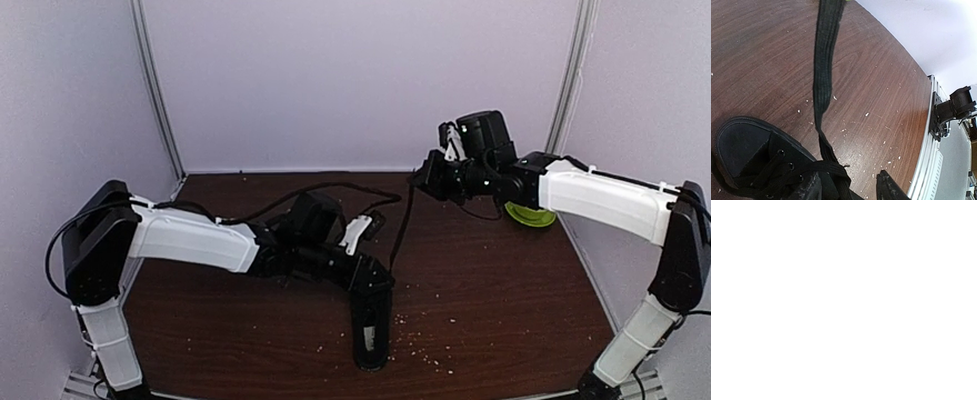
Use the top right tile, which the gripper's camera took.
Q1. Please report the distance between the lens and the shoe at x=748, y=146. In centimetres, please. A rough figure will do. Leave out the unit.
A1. 11

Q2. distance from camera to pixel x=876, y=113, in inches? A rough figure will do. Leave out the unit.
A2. 11

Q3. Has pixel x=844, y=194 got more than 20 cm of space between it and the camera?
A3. No.

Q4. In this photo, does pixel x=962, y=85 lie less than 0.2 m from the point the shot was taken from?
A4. No.

